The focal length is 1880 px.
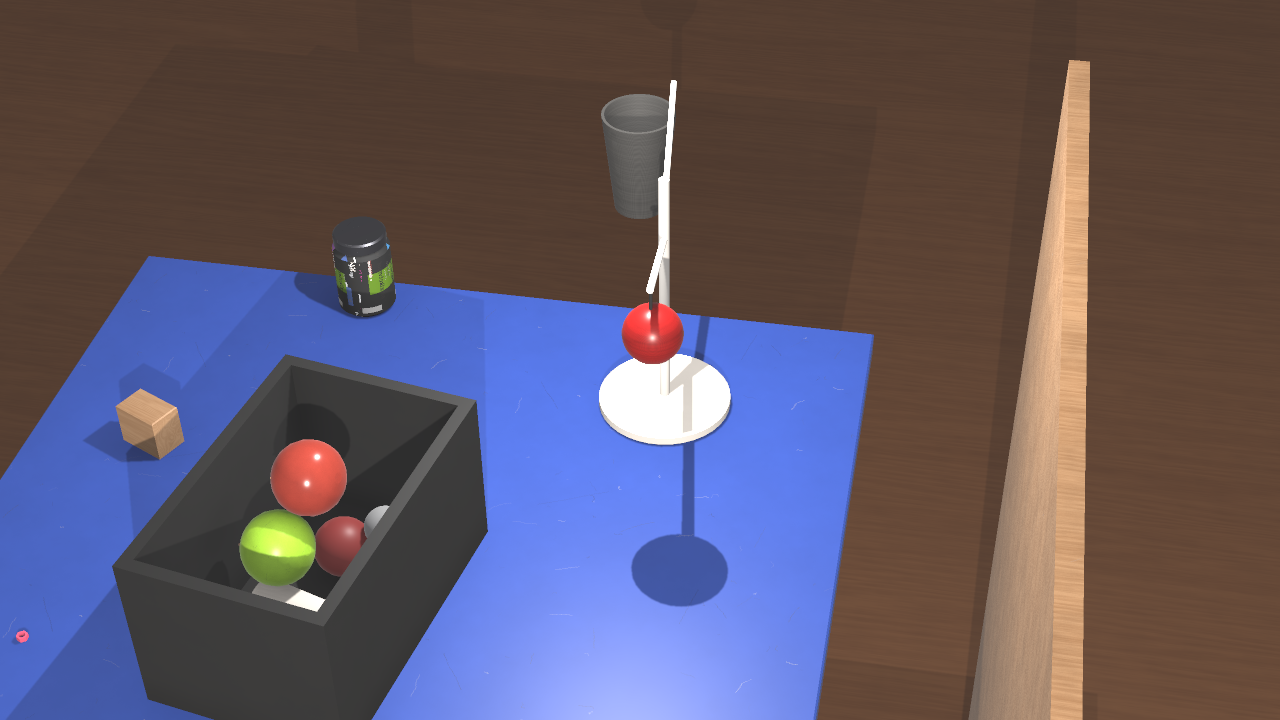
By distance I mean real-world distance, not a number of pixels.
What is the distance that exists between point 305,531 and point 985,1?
325.5cm

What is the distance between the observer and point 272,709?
1624mm

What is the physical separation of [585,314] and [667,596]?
444 millimetres

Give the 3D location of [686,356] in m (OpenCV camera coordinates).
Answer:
(0.050, -0.004, 2.033)

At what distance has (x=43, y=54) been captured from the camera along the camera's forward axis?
4.41 m

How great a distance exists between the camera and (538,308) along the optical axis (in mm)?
2124

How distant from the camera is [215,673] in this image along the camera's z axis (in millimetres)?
1622

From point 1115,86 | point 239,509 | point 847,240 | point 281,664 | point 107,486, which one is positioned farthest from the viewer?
point 1115,86

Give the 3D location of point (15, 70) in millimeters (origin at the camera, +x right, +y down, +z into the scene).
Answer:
(-1449, -672, 4356)

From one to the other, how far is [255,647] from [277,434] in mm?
272

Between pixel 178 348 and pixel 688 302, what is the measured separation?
66.32 inches

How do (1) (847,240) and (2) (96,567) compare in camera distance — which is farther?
(1) (847,240)

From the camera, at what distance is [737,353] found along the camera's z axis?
6.752 ft

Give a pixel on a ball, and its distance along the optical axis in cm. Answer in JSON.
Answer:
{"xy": [652, 333], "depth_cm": 168.4}

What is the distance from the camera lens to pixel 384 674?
1671 mm

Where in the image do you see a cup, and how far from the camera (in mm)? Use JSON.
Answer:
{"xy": [636, 151], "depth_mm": 1905}

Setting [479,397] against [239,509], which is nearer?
[239,509]

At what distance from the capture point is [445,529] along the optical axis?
173.7 cm

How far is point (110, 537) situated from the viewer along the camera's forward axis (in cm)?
184.7
